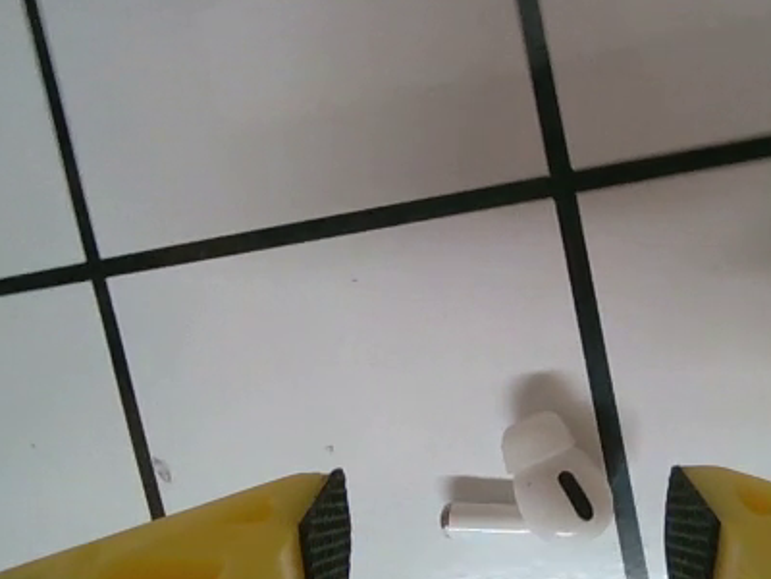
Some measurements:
Input: Distance, please: fingertips to the small white stemmed earbud. Answer in metres.
Output: 0.048 metres from the fingertips.
